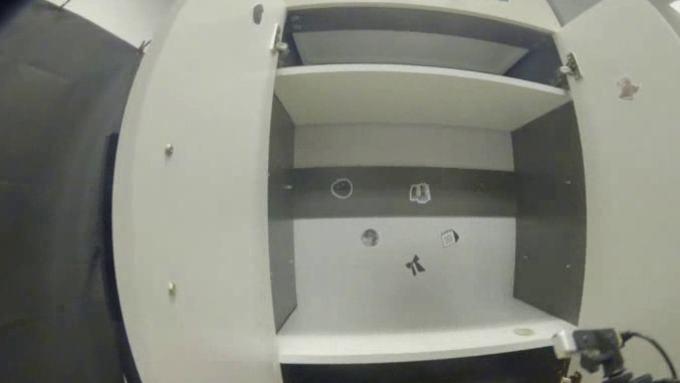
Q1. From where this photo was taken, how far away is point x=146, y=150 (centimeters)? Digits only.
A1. 17.7

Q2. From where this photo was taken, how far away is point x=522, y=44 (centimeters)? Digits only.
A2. 63.9

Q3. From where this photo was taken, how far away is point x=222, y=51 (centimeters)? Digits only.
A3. 28.2

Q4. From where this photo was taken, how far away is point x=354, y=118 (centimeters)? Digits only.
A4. 71.9

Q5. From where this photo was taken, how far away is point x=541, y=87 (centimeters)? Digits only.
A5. 51.2

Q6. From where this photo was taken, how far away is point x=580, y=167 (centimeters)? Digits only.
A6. 46.3

